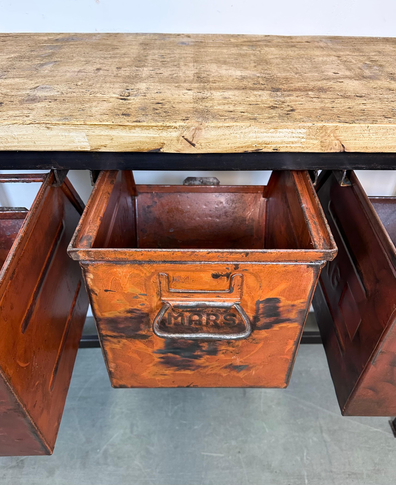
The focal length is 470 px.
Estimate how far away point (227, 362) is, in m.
0.63
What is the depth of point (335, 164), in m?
0.56
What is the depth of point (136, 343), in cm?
60.1
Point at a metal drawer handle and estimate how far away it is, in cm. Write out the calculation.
Location: (203, 333)
Edges: (152, 327), (250, 329)
Size in pixels = √((250 − 152)² + (329 − 327)²) = 98 px
Actual size ≈ 11.7 cm
Depth = focal length × actual size ÷ size in pixels = 470 × 11.7 ÷ 98 = 56.1 cm
